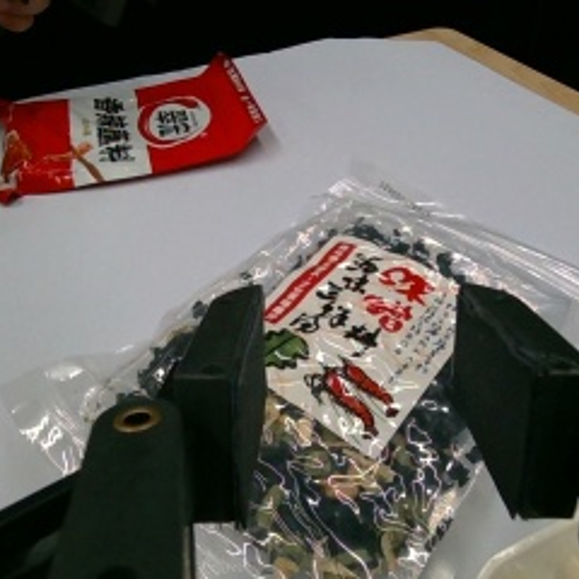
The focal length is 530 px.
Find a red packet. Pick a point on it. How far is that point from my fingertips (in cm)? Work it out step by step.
Where the fingertips would meet: at (356, 320), depth ≈ 11.2 cm
Red packet: at (92, 138), depth ≈ 43.1 cm
Ahead = object depth − fingertip depth = 43.1 − 11.2 = 31.9 cm
Right of the fingertips ≈ -19.2 cm
Down from the fingertips ≈ -13.1 cm
Straight-line distance = √(ahead² + right² + down²) = √(31.9² + (-19.2)² + (-13.1)²) = 39.5 cm
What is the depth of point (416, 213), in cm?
35.6
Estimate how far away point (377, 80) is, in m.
0.53
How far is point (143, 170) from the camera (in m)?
0.41
